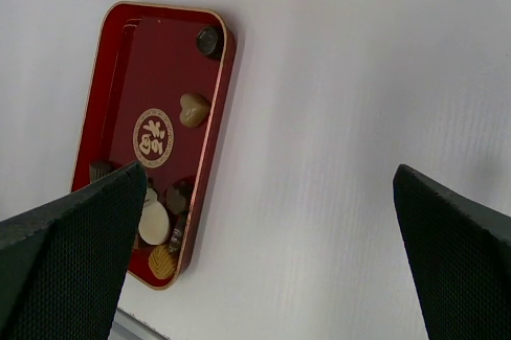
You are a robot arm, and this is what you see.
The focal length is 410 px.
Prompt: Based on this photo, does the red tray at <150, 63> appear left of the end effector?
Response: yes

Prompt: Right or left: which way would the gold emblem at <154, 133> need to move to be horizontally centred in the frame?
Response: right

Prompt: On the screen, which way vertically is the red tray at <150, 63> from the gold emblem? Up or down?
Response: up

